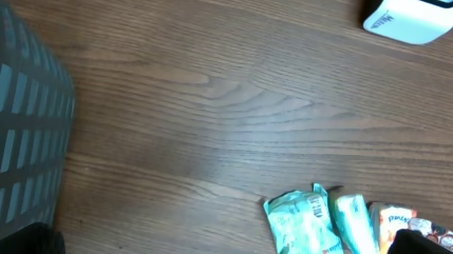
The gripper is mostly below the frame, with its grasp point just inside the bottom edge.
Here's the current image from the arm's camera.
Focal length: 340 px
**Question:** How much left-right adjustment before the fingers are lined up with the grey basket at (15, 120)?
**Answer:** Left by 12.8 cm.

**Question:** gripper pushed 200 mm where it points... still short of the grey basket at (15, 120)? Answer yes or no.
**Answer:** No.

